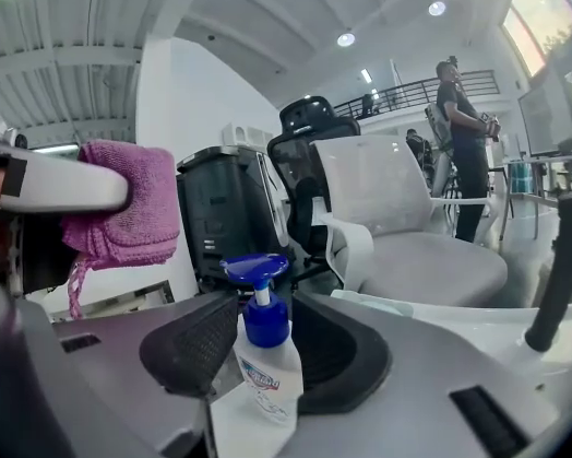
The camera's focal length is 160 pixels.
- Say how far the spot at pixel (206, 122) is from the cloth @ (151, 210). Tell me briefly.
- Approximately 253.8 cm.
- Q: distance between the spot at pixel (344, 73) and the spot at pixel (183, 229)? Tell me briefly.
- approx 704.4 cm
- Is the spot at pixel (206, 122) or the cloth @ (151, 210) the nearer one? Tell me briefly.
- The nearer one is the cloth @ (151, 210).
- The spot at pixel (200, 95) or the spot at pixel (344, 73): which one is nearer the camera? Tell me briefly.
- It looks like the spot at pixel (200, 95) is nearer.
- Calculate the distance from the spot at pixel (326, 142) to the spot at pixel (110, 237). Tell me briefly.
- It's about 74.2 cm.
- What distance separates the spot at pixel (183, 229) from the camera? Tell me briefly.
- Around 106.8 cm.
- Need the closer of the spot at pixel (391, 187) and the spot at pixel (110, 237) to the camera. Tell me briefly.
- The spot at pixel (110, 237) sits closer.
